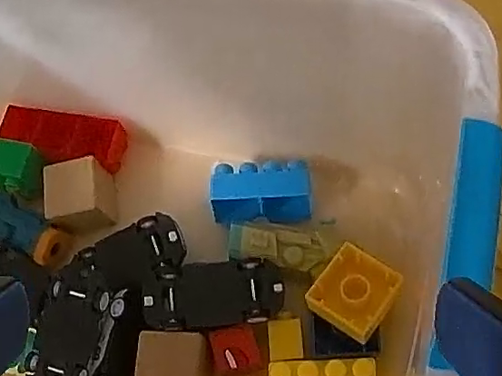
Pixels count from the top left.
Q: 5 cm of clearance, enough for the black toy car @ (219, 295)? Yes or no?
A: yes
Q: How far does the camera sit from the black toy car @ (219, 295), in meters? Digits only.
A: 0.311
